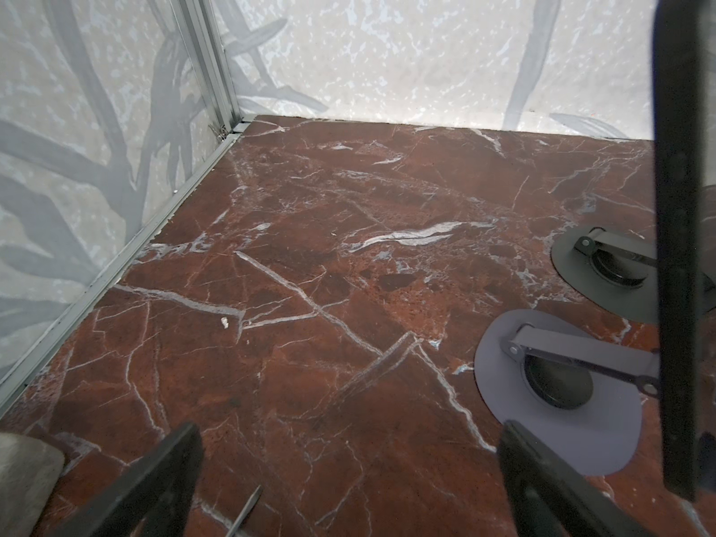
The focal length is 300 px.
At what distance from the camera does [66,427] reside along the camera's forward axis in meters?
0.160

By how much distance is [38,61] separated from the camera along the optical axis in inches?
8.92

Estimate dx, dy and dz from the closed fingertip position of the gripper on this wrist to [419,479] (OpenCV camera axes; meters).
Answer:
(0.033, 0.044, 0.052)

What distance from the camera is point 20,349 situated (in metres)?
0.235

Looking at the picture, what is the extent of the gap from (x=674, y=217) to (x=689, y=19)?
3.6 cm

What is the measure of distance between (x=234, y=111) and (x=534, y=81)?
394 mm

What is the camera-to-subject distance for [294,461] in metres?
0.150

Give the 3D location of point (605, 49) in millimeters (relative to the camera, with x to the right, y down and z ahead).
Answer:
(266, -221, 331)

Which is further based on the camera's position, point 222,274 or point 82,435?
point 222,274

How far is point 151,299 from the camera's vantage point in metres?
0.212

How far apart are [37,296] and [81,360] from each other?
4.61 inches

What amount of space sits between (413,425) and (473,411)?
33 millimetres

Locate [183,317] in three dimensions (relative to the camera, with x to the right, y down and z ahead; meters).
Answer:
(-0.120, 0.031, 0.203)

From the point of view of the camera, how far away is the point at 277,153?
1.101 ft

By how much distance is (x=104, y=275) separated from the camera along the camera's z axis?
0.265m

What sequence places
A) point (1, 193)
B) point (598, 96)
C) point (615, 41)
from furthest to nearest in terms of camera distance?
point (598, 96), point (615, 41), point (1, 193)

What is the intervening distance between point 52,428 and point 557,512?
23.2 centimetres

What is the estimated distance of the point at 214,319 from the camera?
202 mm

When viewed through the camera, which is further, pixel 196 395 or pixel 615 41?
pixel 615 41

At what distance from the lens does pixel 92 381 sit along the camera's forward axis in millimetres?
176

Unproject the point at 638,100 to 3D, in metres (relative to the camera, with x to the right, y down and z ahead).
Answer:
(0.325, -0.182, 0.357)

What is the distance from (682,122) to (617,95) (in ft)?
1.346

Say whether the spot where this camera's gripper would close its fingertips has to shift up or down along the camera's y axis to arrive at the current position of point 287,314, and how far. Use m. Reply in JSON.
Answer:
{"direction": "up", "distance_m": 0.021}

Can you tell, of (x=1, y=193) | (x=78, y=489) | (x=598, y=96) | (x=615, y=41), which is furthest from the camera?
(x=598, y=96)

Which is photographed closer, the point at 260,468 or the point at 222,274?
the point at 260,468

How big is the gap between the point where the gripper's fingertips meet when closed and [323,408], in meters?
0.077

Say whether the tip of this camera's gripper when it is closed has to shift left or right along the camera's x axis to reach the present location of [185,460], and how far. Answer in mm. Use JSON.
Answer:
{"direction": "left", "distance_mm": 46}
